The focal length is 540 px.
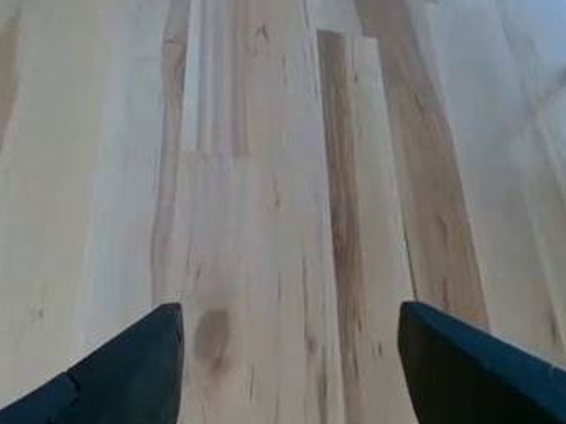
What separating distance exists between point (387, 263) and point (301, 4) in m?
0.20

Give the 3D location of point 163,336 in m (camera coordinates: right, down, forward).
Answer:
(-0.020, 0.021, 0.086)

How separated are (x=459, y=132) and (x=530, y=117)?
0.06 metres

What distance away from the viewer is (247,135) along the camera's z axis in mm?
320

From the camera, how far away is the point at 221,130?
31.7 cm

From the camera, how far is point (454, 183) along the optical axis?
341 millimetres

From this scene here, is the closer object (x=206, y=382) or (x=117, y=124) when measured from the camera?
(x=206, y=382)

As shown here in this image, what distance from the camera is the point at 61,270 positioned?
0.25m

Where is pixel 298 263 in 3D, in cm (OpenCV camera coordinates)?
(0.8, 2.8, 28.7)

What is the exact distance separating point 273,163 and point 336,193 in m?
0.04

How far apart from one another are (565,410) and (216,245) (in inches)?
8.98

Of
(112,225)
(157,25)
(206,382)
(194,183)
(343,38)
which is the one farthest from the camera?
(343,38)

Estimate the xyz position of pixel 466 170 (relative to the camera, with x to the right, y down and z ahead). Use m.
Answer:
(0.116, -0.026, 0.349)

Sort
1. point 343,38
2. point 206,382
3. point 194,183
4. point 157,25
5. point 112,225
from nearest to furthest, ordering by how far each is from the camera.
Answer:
point 206,382, point 112,225, point 194,183, point 157,25, point 343,38

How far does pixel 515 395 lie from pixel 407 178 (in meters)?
0.27

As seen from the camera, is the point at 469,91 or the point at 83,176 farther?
the point at 469,91

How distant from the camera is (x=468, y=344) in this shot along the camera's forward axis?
0.276 ft

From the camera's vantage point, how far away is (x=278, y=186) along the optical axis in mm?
308

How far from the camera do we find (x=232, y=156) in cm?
31.1

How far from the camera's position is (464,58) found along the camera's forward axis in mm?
400

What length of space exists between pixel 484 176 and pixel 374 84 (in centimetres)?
9.4

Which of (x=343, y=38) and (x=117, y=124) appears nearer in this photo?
(x=117, y=124)

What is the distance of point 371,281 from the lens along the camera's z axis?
293mm
